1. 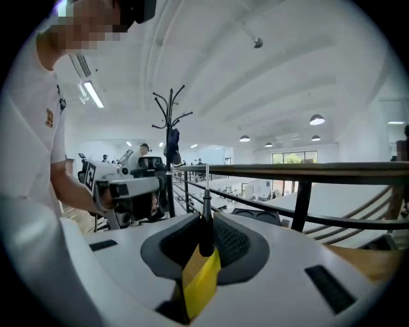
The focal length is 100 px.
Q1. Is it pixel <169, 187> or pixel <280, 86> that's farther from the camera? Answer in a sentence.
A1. Measured from the camera, the farther of pixel <169, 187> and pixel <280, 86> is pixel <280, 86>.

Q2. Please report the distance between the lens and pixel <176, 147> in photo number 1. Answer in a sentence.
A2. The z-distance from the camera to pixel <176, 147> in photo number 1 is 0.841 meters.

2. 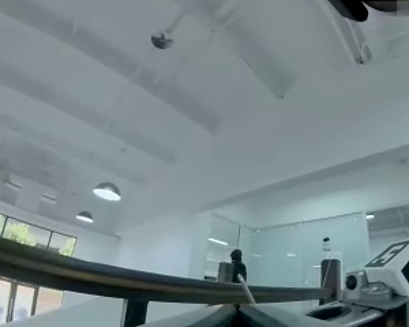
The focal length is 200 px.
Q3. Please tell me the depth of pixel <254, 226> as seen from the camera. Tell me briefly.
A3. Pixel <254, 226> has a depth from the camera of 5.284 meters.

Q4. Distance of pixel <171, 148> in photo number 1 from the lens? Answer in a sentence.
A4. Measured from the camera, pixel <171, 148> in photo number 1 is 0.813 meters away.

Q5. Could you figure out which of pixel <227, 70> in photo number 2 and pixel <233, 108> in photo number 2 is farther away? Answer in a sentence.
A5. Of pixel <227, 70> in photo number 2 and pixel <233, 108> in photo number 2, the one farther from the camera is pixel <233, 108> in photo number 2.

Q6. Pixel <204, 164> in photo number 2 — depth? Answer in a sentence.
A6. Pixel <204, 164> in photo number 2 has a depth from the camera of 4.457 meters.

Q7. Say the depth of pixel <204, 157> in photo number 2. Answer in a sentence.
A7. Seen from the camera, pixel <204, 157> in photo number 2 lies at a depth of 4.526 meters.

